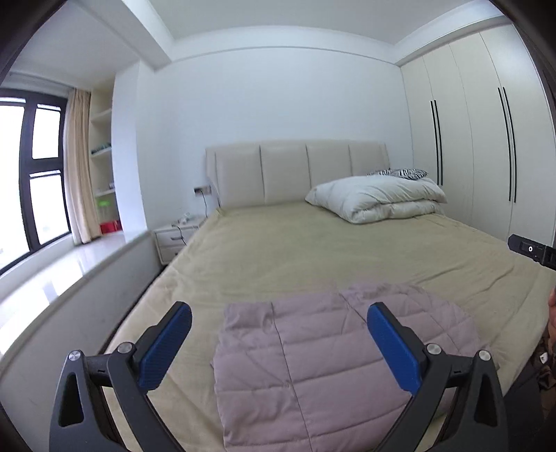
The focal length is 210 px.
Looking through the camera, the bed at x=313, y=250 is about 0.854 m away.
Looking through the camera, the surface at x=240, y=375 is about 0.254 m away.
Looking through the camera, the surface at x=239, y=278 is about 0.673 m away.
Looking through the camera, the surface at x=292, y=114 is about 1.865 m away.
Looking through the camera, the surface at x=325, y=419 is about 0.181 m away.
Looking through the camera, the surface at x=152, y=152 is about 1.759 m away.
